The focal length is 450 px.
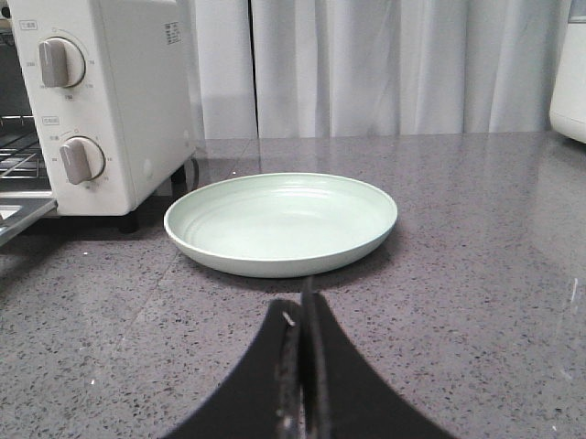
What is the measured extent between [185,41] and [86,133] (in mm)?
404

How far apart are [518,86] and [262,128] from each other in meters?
0.406

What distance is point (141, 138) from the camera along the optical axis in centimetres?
40.4

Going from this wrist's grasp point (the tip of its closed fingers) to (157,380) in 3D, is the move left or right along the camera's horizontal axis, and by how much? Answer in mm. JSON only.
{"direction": "left", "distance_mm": 73}

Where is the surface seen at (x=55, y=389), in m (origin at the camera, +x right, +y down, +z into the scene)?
(-0.122, 0.094, 0.236)

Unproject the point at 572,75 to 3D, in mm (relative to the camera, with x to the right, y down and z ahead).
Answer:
(378, -179, 609)

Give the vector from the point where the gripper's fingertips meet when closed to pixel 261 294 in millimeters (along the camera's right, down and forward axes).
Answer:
(-23, 27, 194)

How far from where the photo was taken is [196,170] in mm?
599

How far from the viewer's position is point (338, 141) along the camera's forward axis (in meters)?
0.724

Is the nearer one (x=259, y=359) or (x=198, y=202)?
(x=259, y=359)

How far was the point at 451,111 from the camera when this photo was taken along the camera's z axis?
0.722m

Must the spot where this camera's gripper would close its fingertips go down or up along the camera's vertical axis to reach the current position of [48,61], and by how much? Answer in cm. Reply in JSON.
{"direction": "up", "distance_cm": 13.7}

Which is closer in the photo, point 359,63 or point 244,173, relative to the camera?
point 244,173

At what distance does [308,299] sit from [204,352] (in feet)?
0.543

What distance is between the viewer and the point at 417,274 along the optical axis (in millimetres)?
329

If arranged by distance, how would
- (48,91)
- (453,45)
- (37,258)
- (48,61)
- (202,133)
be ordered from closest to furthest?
1. (48,61)
2. (48,91)
3. (37,258)
4. (453,45)
5. (202,133)

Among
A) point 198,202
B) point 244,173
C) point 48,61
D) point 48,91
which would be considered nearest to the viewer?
point 48,61

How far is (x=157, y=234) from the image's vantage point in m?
0.411

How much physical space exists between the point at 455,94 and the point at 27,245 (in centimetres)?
61.8

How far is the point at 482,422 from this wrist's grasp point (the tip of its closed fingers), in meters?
0.140

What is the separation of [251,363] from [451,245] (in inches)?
12.65

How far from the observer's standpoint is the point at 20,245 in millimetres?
400

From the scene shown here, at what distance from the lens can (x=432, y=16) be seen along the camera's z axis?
66.6cm

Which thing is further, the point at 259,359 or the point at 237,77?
the point at 237,77

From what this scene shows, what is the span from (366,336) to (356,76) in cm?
53.1

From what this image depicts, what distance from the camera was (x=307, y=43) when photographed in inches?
27.38

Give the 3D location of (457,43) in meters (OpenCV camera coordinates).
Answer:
(0.250, -0.249, 0.682)
